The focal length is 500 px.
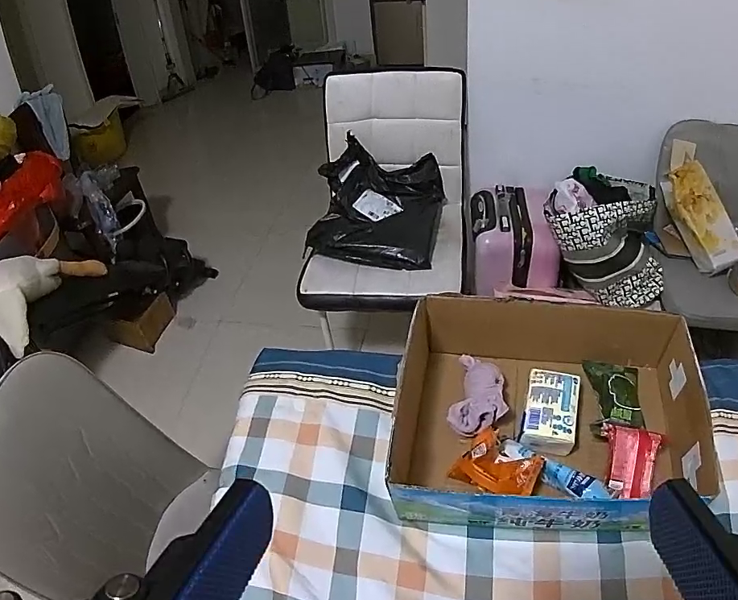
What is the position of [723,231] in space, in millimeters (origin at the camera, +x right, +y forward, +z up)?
(921, 1051, 204)

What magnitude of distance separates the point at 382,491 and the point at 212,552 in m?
0.481

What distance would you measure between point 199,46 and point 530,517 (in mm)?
4956

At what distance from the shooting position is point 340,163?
1.339m

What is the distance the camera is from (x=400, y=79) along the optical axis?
1241mm

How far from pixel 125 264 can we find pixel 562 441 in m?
1.722

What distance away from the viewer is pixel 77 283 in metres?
1.527

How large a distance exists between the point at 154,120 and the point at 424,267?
11.194ft

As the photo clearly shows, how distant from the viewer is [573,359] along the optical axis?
1.995 feet

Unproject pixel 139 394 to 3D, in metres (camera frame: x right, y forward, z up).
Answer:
(-0.851, 1.649, -0.319)

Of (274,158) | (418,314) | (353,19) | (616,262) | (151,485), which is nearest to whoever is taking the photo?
(418,314)

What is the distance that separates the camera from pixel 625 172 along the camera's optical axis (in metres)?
1.261

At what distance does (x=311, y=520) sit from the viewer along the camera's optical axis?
510 millimetres

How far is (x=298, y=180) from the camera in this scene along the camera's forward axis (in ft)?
8.243

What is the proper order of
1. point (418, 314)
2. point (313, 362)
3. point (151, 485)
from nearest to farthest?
1. point (418, 314)
2. point (313, 362)
3. point (151, 485)

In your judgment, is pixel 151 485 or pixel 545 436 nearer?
pixel 545 436

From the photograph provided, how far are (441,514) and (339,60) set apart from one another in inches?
144.46

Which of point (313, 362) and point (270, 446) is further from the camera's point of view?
point (313, 362)

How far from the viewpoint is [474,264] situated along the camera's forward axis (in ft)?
4.181

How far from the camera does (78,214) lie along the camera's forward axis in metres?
1.841

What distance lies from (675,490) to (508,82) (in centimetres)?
130.7

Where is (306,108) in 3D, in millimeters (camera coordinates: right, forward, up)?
(-472, 3252, 1326)

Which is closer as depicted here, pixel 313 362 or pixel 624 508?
pixel 624 508
